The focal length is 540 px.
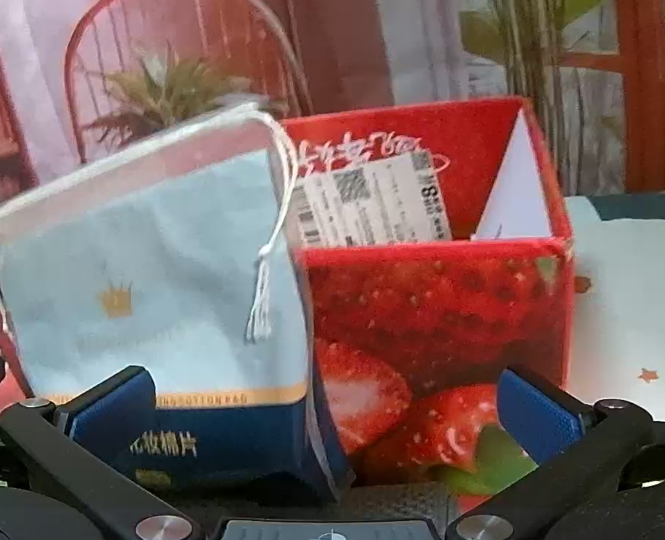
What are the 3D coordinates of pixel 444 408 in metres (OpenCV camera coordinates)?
(0.045, 0.056, 0.211)

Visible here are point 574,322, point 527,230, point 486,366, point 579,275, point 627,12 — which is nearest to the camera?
point 486,366

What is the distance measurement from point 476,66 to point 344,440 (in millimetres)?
522

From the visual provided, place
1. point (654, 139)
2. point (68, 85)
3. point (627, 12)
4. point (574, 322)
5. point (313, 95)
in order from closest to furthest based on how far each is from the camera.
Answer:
point (574, 322), point (627, 12), point (654, 139), point (313, 95), point (68, 85)

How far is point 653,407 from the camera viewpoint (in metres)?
0.25

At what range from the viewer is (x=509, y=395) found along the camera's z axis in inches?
4.69

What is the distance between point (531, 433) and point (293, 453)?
0.09 metres

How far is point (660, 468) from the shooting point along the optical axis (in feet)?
0.25

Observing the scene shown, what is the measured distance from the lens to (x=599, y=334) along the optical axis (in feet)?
1.05

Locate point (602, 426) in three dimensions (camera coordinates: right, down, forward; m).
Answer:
(0.045, 0.027, 0.081)

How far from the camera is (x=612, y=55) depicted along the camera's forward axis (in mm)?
547

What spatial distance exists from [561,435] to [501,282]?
0.09 m

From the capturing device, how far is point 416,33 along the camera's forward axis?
611 millimetres

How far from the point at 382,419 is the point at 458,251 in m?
0.09

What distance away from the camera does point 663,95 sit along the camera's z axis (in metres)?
0.55

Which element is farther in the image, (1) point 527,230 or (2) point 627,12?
(2) point 627,12

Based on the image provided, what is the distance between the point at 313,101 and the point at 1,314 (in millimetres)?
520

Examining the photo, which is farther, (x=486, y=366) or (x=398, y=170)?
(x=398, y=170)

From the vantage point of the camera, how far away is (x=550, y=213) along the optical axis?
0.645 ft

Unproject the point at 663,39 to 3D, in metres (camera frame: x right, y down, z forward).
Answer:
(0.393, -0.267, 0.515)

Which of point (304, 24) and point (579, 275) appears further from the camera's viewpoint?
point (304, 24)

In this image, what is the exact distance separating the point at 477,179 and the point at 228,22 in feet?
1.49

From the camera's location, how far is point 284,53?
2.191 feet
